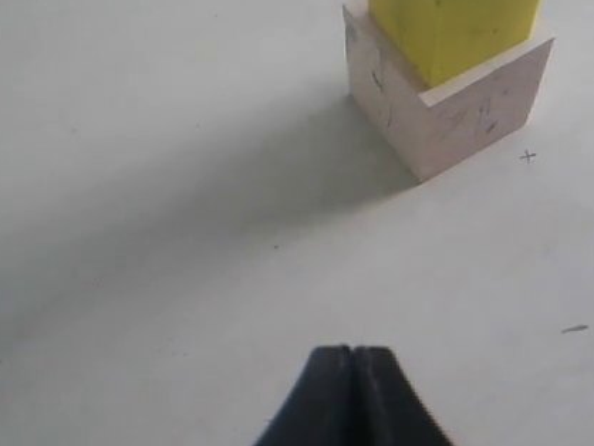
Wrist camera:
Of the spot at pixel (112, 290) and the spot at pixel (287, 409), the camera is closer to the spot at pixel (287, 409).
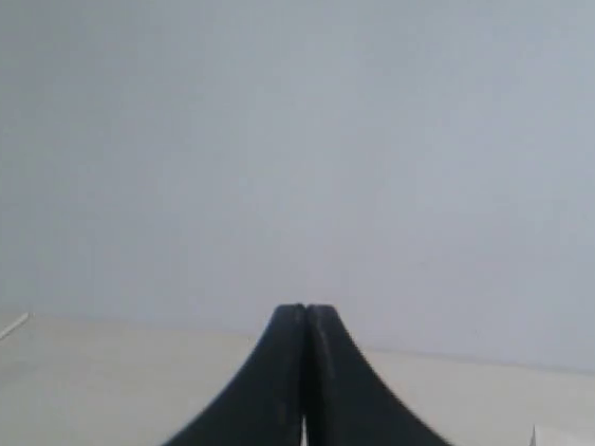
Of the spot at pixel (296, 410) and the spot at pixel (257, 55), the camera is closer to the spot at pixel (296, 410).
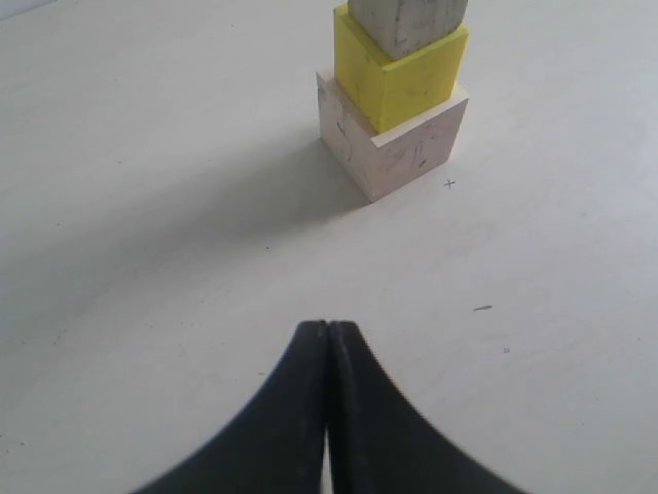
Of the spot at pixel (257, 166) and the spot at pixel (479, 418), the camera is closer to the spot at pixel (479, 418).
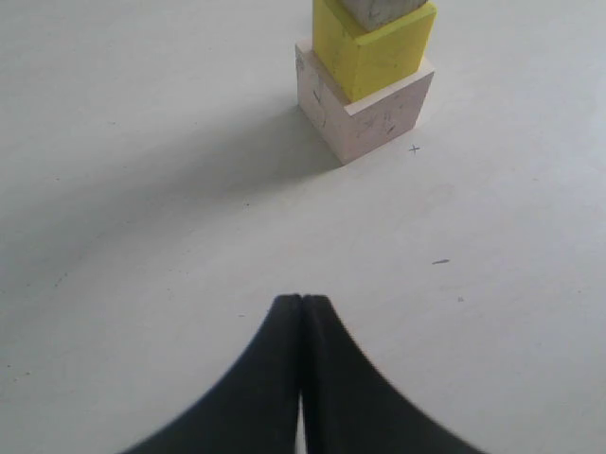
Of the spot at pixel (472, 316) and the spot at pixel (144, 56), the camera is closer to the spot at pixel (472, 316).
